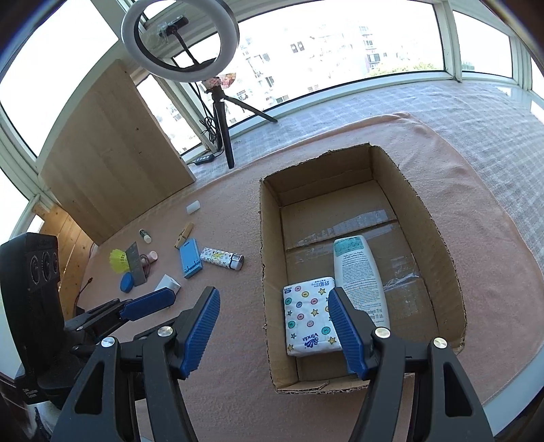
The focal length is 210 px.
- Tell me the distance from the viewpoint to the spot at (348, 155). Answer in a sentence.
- The spot at (348, 155) appears at a camera distance of 25.3 centimetres.
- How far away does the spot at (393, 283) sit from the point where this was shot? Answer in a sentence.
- In camera coordinates, the spot at (393, 283) has a depth of 19.6 centimetres.
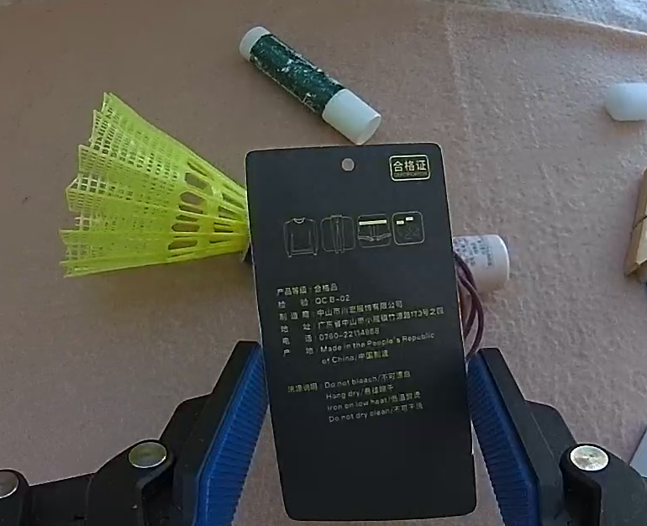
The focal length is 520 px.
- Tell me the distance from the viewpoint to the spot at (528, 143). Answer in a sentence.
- The spot at (528, 143) appears at a camera distance of 21.3 centimetres.
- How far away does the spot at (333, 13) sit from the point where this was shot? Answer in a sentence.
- In camera coordinates, the spot at (333, 13) has a depth of 23.5 centimetres.
